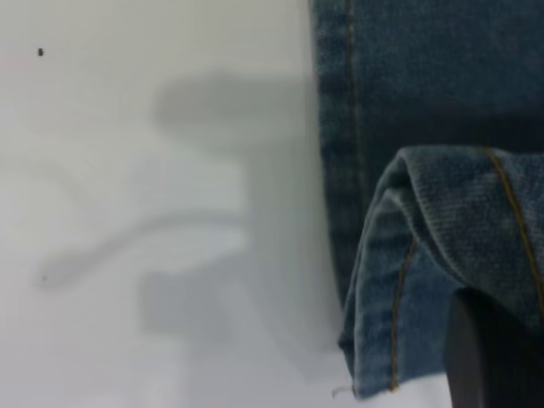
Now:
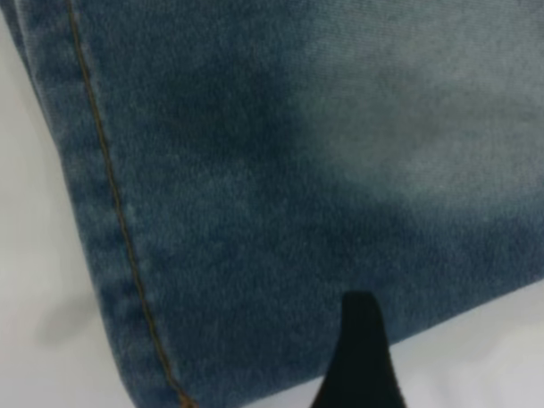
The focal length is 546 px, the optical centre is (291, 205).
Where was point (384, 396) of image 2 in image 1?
on the gripper
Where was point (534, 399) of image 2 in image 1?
out of view
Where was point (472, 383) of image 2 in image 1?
out of view
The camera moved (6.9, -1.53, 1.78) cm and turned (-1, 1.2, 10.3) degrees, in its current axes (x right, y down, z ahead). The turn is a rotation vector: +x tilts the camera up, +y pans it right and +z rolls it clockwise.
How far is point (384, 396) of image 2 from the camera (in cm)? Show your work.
Same point in image 1: it moves with the camera, so can't triangulate
Estimated depth ≈ 8.6 cm
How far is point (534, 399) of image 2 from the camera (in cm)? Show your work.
Same point in image 1: out of view, so can't triangulate
Estimated depth ≈ 20.9 cm
